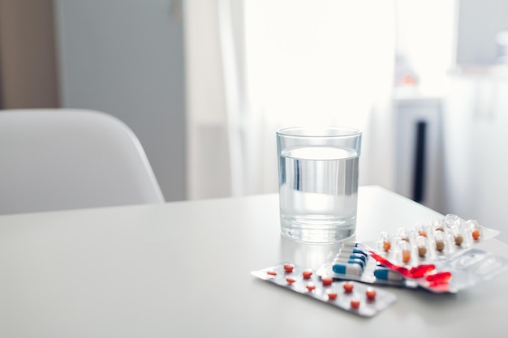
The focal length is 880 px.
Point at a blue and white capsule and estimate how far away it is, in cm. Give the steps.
Position in the image: (347, 269)
Edges: (332, 267), (363, 271)
Size in pixels = √((363 − 332)² + (271 − 267)²) = 31 px
Physical size ≈ 2.2 cm
Depth = focal length × physical size / size in pixels = 880 × 2.2 / 31 = 62.5 cm
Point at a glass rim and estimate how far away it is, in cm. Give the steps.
Position in the image: (319, 131)
Edges: (277, 131), (361, 132)
Size in pixels = √((361 − 277)² + (132 − 131)²) = 84 px
Physical size ≈ 7.1 cm
Depth = focal length × physical size / size in pixels = 880 × 7.1 / 84 = 74.4 cm
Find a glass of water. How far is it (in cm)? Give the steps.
Position in the image: (318, 182)
Edges: (318, 128), (318, 242)
Size in pixels = 242 − 128 = 114 px
Physical size ≈ 9.1 cm
Depth = focal length × physical size / size in pixels = 880 × 9.1 / 114 = 70.2 cm
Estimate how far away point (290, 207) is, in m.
0.707
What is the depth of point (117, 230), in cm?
75.1
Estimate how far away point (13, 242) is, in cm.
71.9
